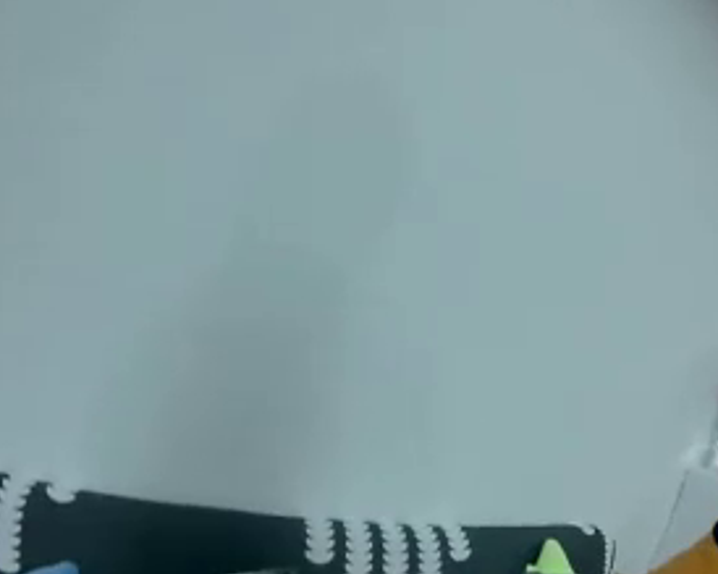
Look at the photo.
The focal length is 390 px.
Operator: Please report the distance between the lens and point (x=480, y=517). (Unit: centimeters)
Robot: It's about 65 centimeters away.
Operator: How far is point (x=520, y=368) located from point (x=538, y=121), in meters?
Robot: Roughly 0.47 meters.
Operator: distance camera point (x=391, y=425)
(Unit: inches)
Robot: Its depth is about 24 inches.
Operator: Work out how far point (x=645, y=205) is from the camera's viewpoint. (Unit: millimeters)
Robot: Roughly 792 millimeters from the viewpoint.
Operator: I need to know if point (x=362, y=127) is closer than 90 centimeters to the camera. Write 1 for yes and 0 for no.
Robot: 1
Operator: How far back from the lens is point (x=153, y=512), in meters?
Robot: 0.47 meters, roughly.
